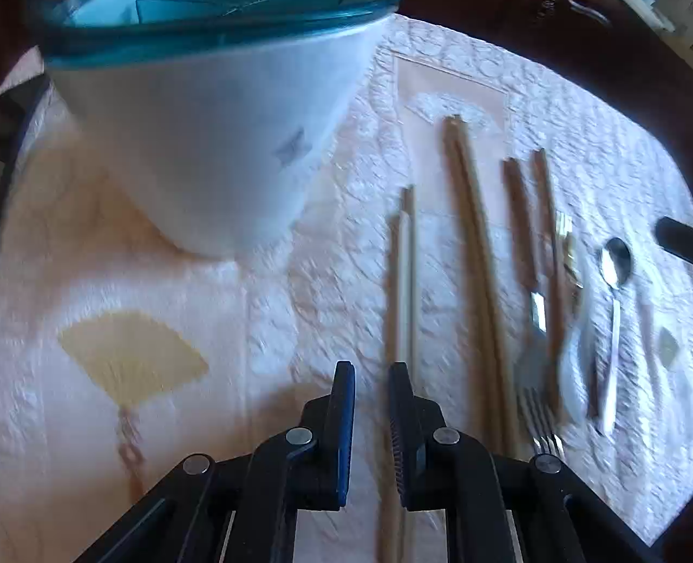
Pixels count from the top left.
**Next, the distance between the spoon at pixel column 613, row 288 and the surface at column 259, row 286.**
26.1 centimeters

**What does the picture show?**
A black gripper is over a table with a patterned cover, where chopsticks, forks and spoons lie beside a white container with a teal rim.

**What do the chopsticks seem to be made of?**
Most of them look like they are made of wood or bamboo.

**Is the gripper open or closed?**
Open

